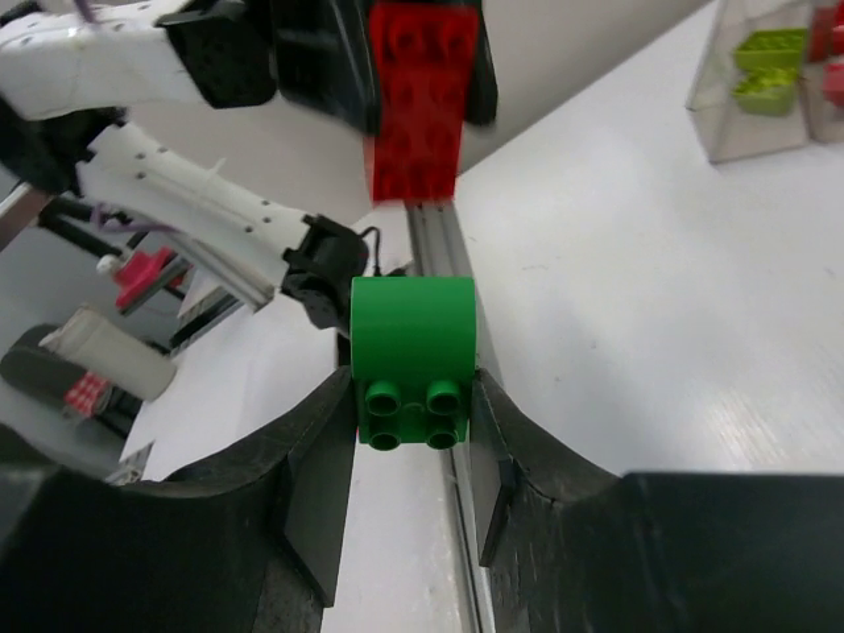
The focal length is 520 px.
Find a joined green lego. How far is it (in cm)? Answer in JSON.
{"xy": [414, 323], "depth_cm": 12.8}
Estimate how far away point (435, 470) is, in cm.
42.4
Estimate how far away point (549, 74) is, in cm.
70.4
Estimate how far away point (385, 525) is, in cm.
42.1
